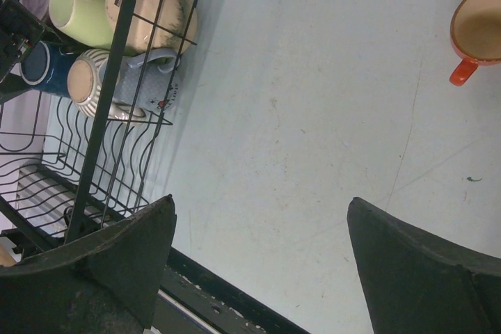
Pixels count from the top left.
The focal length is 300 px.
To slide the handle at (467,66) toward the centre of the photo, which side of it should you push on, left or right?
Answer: right
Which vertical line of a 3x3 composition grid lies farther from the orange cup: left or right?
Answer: left
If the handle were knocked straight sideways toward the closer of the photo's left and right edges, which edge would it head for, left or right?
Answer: right
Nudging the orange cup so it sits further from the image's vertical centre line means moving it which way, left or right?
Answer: right
